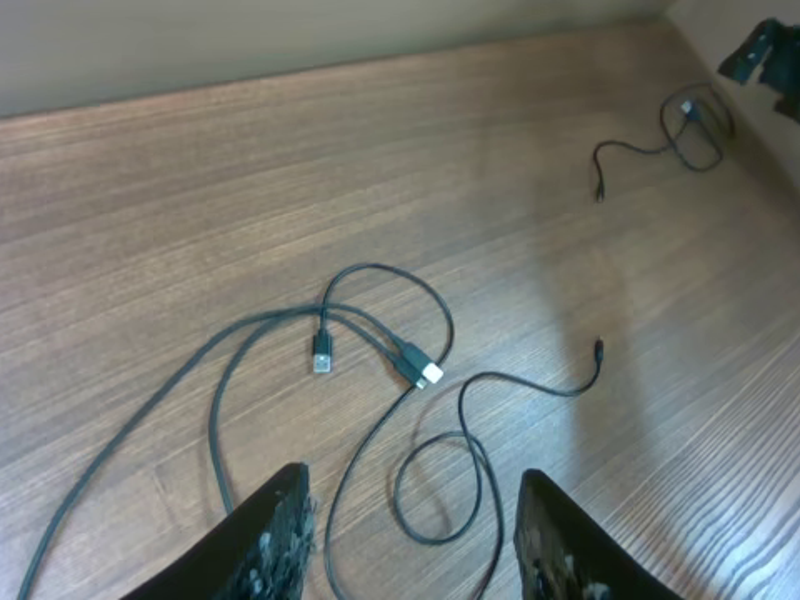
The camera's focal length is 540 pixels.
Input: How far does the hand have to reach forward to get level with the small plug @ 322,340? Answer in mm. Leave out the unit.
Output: 295
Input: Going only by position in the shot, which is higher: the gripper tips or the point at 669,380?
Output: the point at 669,380
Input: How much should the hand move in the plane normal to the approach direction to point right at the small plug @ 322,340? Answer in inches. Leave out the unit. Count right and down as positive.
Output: -3.0, 5.6
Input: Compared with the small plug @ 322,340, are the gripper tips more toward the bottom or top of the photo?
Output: bottom
